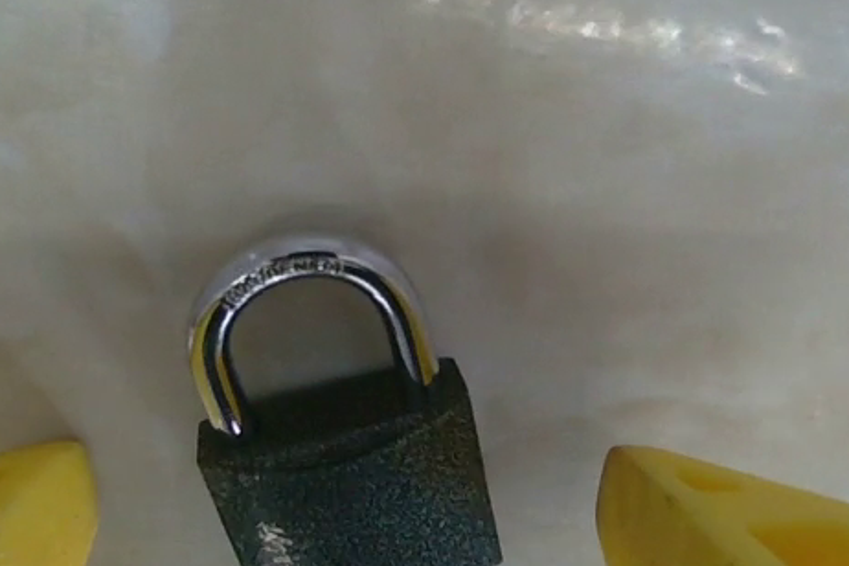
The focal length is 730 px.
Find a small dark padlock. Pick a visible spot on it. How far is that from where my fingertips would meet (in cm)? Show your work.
Where the fingertips would meet: pixel (345, 479), depth: about 9.4 cm
Small dark padlock: pixel (344, 484), depth: about 8.1 cm
Forward = object depth - fingertip depth = 8.1 - 9.4 = -1.3 cm
Right of the fingertips: about 0.0 cm
Down from the fingertips: about -0.4 cm
Total distance = sqrt(forward^2 + right^2 + down^2) = sqrt((-1.3)^2 + 0.0^2 + (-0.4)^2) = 1.4 cm
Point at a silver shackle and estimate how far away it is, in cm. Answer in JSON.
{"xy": [283, 260], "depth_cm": 7.5}
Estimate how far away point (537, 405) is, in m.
0.094
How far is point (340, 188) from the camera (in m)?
0.080
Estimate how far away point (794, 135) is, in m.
0.082
